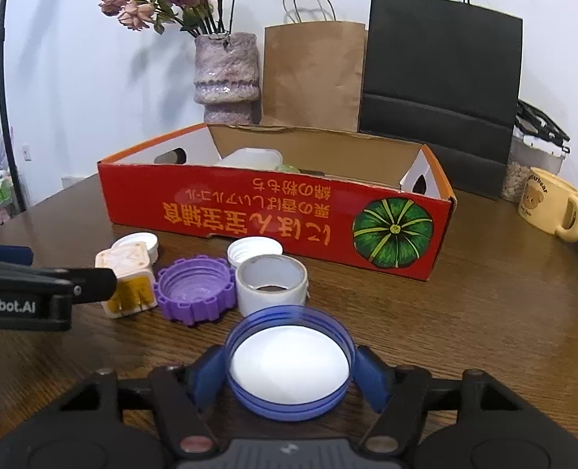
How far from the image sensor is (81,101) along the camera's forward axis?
877mm

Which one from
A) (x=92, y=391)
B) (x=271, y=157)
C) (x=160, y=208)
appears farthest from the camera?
(x=271, y=157)

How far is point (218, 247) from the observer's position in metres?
0.271

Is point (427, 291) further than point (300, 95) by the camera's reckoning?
No

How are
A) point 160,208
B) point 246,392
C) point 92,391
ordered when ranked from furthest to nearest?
point 160,208 → point 246,392 → point 92,391

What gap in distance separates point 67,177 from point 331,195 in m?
1.308

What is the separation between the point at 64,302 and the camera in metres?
0.095

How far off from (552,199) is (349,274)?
35.9cm

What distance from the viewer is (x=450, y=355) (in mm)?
169

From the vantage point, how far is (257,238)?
0.826 ft

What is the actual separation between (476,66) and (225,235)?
0.454 metres

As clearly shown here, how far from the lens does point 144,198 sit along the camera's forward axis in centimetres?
28.2

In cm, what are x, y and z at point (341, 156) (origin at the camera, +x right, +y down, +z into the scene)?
(7.4, -11.2, 43.8)

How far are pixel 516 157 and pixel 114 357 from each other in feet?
1.935

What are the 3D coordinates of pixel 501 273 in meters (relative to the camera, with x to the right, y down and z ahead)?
(0.205, 0.031, 0.253)

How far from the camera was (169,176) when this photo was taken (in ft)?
0.852

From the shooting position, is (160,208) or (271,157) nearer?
(160,208)

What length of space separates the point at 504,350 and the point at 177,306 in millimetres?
218

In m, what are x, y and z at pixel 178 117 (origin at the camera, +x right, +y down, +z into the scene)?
(-0.290, -0.319, 0.768)

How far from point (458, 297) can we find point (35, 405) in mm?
304

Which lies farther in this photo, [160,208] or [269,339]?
[160,208]

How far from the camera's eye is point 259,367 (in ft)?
0.450

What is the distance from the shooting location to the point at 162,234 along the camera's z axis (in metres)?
0.292
